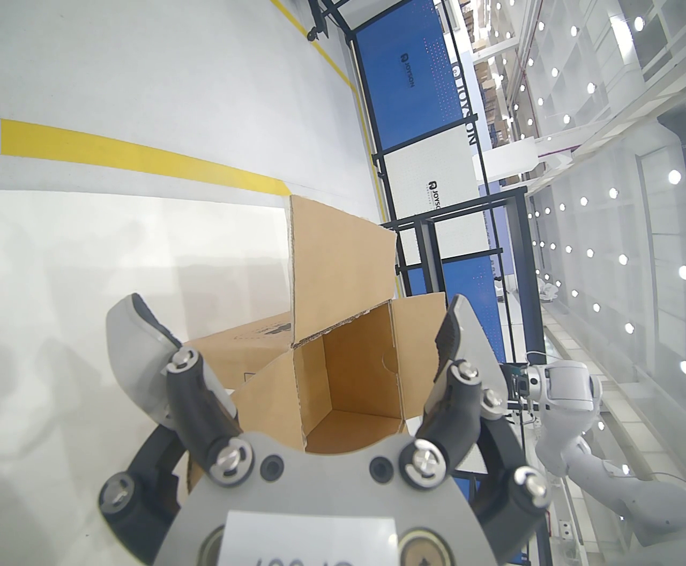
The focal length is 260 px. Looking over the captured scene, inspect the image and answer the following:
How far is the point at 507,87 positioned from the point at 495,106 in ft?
1.156

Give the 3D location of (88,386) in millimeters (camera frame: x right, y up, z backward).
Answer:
(-211, -87, -213)

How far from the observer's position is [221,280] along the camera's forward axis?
0.349 meters

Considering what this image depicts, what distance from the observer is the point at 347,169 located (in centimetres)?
232.4

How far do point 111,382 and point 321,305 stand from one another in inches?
8.23

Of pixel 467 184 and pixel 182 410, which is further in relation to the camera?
pixel 467 184

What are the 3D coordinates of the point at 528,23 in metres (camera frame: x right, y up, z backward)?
(2.880, 3.784, -3.215)

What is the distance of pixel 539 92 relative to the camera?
12.786ft

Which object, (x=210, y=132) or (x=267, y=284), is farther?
(x=210, y=132)

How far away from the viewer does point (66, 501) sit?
0.182 metres

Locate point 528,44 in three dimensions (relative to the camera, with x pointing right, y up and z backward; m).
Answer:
(3.018, 3.662, -3.452)

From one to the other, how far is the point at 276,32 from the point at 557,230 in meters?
5.478

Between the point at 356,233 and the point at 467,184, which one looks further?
the point at 467,184

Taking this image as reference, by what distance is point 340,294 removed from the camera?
264 millimetres

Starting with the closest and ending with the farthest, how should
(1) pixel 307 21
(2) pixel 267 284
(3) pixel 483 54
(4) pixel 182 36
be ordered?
(2) pixel 267 284, (4) pixel 182 36, (1) pixel 307 21, (3) pixel 483 54

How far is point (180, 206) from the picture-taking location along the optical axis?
31.1 cm

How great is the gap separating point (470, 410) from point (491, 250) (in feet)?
10.167

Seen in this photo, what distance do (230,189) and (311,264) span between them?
1142 millimetres

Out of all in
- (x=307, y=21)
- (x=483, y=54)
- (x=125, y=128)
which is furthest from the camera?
(x=483, y=54)

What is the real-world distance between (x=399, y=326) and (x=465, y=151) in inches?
112.69

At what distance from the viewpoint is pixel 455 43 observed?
2.471 m

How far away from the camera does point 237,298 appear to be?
1.211ft

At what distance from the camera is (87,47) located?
74.3 centimetres
